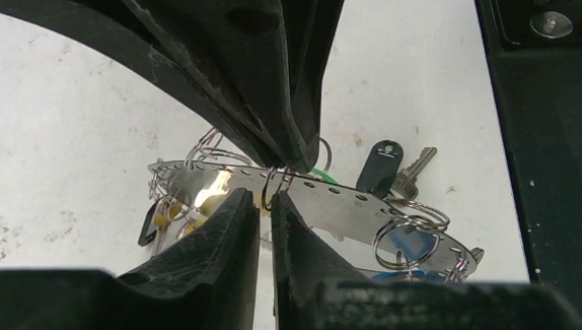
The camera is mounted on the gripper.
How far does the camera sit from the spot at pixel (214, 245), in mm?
93 millimetres
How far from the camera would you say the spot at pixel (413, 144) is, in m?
0.309 metres
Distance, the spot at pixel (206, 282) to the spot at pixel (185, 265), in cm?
1.1 centimetres
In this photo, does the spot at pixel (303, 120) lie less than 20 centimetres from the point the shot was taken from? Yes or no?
Yes
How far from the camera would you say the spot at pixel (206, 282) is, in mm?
72 millimetres
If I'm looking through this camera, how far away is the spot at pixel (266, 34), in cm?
7.6 centimetres
